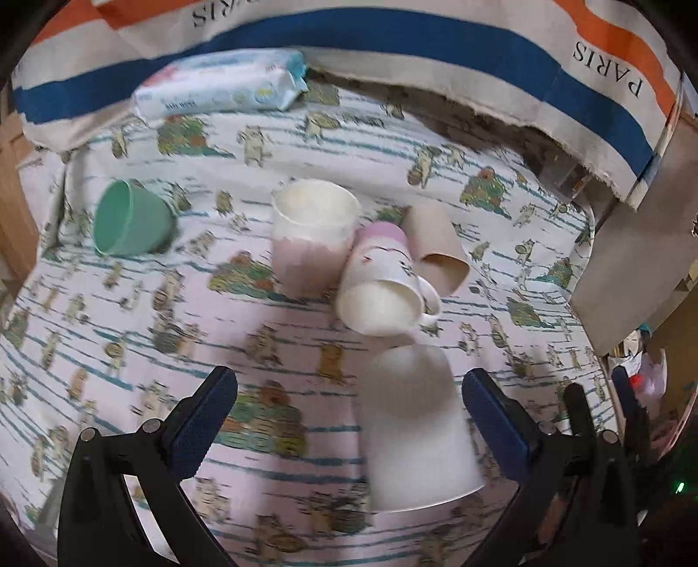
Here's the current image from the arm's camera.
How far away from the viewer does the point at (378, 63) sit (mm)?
234

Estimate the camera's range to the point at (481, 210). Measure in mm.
333

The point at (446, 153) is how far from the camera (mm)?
274

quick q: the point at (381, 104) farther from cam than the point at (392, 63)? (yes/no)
yes

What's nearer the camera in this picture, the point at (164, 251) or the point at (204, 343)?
point at (204, 343)

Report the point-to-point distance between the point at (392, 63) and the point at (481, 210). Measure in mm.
232

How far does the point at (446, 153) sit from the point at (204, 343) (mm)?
333

